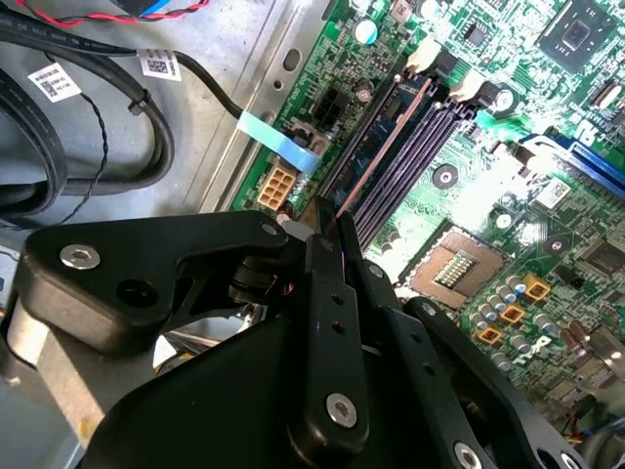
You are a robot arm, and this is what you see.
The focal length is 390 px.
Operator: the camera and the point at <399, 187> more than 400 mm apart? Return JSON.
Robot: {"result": false}
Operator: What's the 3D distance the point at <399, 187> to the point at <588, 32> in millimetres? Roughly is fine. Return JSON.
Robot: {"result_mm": 94}
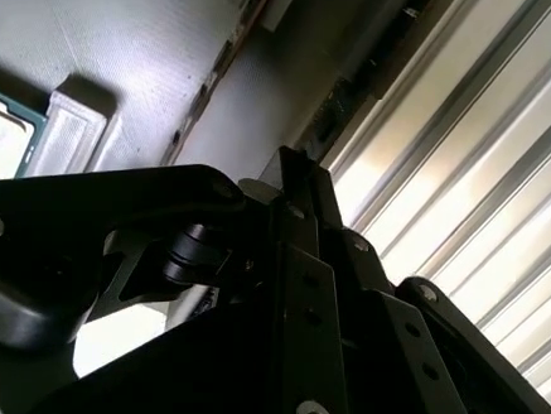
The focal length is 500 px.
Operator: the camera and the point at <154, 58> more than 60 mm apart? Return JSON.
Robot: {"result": true}
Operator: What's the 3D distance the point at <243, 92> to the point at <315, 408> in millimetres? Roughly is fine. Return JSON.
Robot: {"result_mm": 115}
